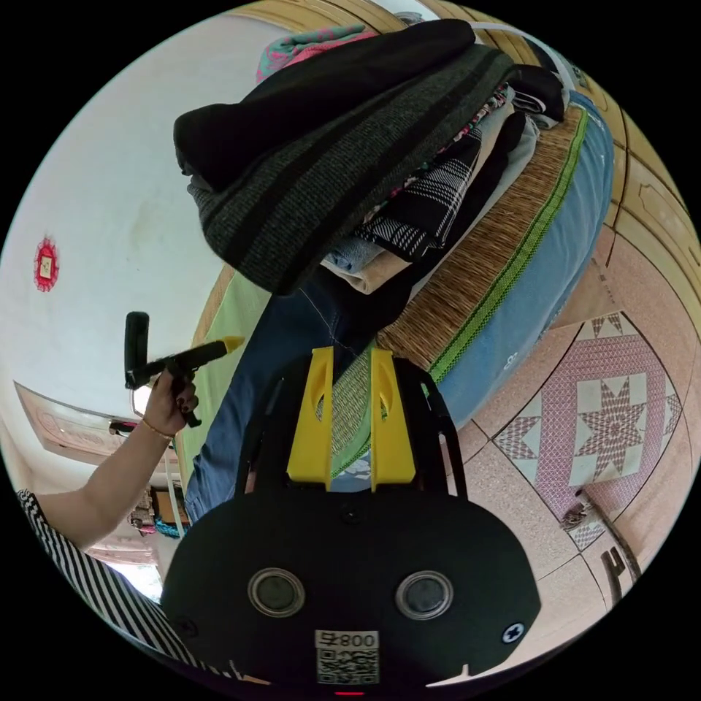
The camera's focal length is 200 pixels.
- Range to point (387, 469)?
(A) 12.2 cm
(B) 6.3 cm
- B
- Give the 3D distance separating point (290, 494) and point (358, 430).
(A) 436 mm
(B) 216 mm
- B
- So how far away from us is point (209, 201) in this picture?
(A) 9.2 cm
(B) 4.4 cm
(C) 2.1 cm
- A
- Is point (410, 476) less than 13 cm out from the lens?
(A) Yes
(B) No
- A
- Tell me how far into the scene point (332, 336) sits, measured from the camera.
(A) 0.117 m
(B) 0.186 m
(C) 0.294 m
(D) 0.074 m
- C
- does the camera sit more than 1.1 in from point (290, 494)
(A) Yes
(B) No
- A
